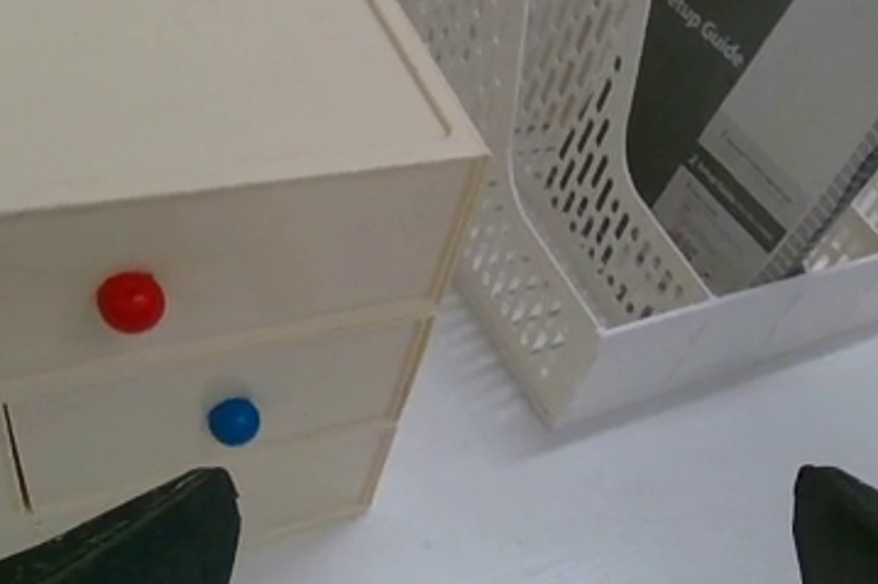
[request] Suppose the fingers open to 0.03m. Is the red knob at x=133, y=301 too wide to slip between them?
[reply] No
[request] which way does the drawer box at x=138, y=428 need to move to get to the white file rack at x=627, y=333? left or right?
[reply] Right
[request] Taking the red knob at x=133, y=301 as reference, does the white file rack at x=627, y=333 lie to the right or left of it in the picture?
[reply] Right
